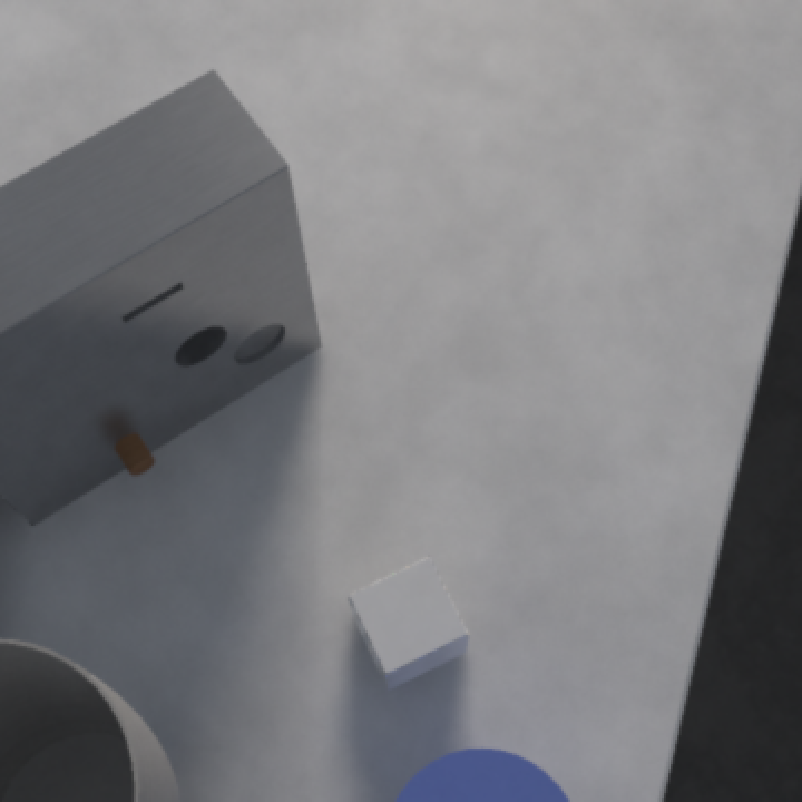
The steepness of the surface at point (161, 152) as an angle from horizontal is 0°.
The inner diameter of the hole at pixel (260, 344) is 2.4 cm.
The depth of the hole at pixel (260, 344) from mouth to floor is 0.3 cm.
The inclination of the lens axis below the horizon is 67°.
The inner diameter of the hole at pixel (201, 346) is 2.2 cm.
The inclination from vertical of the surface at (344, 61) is 90°.
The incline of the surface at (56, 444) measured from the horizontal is 90°.
